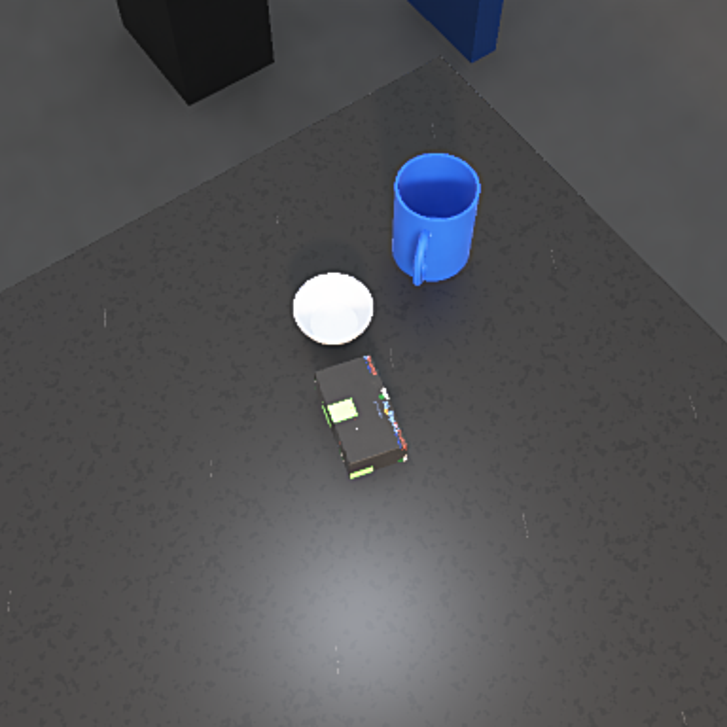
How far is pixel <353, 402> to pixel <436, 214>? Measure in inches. 10.7 inches
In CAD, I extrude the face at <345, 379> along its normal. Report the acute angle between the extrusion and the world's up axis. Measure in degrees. 0°
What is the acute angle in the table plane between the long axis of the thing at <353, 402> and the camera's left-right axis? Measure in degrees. 70°
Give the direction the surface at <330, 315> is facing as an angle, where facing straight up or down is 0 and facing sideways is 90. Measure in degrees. 1°
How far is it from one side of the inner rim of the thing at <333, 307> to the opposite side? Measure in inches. 3.2 inches
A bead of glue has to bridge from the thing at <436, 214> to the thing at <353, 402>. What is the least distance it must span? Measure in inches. 3.7 inches
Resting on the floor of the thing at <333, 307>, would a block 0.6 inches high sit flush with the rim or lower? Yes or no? Yes
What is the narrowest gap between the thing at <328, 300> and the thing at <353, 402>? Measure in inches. 1.0 inches
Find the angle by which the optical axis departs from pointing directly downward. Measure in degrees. 28°
